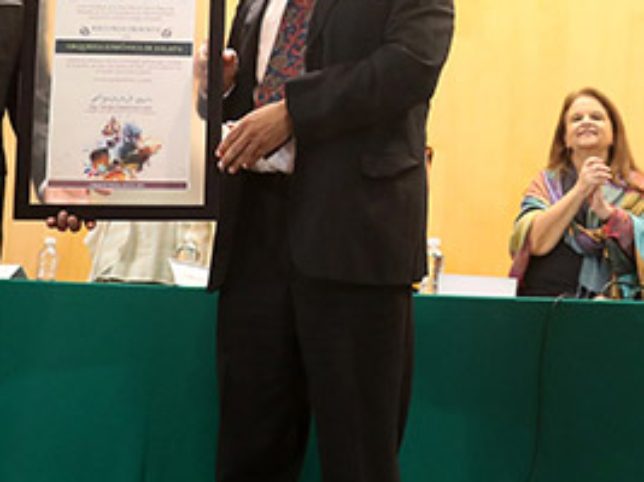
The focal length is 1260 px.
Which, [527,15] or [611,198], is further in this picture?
[527,15]

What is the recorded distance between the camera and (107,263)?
175 inches

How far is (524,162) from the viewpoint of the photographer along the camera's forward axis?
16.9ft

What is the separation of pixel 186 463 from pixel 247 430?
2.90 feet

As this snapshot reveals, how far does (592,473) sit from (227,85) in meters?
1.19

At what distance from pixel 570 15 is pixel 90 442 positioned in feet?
8.92

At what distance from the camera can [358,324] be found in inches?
94.7

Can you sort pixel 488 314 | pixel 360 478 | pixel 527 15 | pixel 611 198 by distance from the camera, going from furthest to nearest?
pixel 527 15
pixel 611 198
pixel 488 314
pixel 360 478

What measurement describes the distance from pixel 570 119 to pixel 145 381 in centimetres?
155

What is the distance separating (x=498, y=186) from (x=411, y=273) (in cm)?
282

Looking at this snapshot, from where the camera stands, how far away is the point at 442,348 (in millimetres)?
3057

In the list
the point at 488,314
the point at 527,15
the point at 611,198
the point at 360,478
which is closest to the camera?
the point at 360,478

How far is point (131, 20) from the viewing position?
2.55 meters

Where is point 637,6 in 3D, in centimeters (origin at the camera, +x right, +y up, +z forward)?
(129, 96, 503)

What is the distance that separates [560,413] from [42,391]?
1.42 m

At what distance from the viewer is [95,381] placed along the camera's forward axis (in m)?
3.48

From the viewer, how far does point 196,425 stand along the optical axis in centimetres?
334

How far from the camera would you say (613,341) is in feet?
9.42

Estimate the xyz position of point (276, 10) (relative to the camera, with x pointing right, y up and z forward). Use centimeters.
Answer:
(-9, 47, 261)

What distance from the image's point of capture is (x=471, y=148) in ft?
17.1

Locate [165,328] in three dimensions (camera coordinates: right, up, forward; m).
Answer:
(-0.39, -0.22, 3.39)

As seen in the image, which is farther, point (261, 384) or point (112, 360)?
point (112, 360)

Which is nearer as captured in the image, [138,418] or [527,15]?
[138,418]
